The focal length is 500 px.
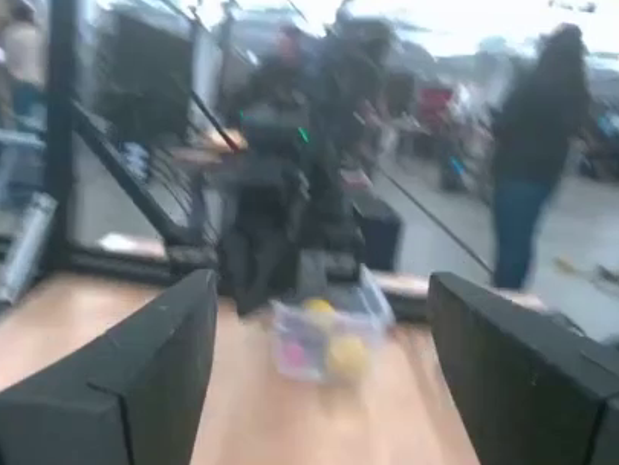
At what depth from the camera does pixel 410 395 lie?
52.8 centimetres

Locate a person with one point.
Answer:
(537, 159)

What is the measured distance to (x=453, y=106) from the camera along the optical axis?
14.659ft

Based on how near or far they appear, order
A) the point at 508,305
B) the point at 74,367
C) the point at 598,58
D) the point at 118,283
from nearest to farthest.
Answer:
the point at 74,367 → the point at 508,305 → the point at 118,283 → the point at 598,58

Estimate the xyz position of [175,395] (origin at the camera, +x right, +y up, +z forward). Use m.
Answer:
(-0.023, -0.027, 0.083)

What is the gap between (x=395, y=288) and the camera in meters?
0.82

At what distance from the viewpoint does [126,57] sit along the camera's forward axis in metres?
2.21

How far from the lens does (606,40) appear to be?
162.47 inches

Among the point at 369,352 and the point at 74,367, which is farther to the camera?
the point at 369,352

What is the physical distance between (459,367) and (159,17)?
101.69 inches

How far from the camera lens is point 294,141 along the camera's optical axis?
1.502 ft

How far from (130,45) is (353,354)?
85.05 inches

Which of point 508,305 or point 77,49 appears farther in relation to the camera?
point 77,49

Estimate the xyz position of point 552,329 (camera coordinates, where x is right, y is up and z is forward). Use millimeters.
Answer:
(37, -15, 79)

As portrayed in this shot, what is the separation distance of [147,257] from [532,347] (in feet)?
2.32

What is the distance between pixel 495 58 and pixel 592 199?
5.646ft

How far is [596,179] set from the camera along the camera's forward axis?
4.88 meters

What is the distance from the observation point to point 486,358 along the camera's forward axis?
8.2 cm
